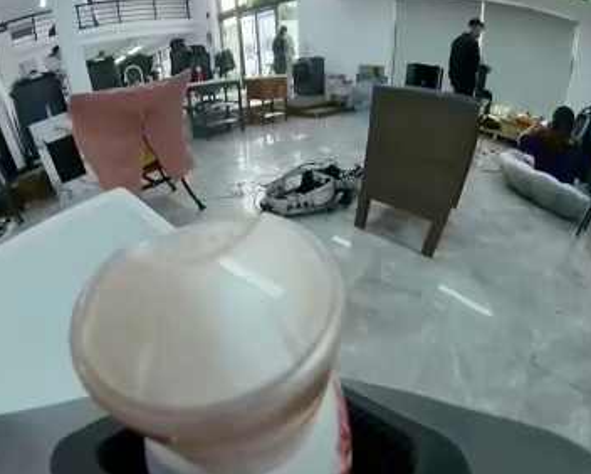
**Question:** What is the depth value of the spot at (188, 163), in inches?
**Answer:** 54.8 inches

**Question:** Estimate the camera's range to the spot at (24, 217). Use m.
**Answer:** 1.685 meters

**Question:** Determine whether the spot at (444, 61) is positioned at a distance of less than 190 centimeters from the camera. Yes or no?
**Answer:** No

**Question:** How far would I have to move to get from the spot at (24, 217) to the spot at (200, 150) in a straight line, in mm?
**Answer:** 2097 millimeters

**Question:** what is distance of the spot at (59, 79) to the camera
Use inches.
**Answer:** 74.7 inches

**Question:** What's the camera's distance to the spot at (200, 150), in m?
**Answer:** 2.897 meters

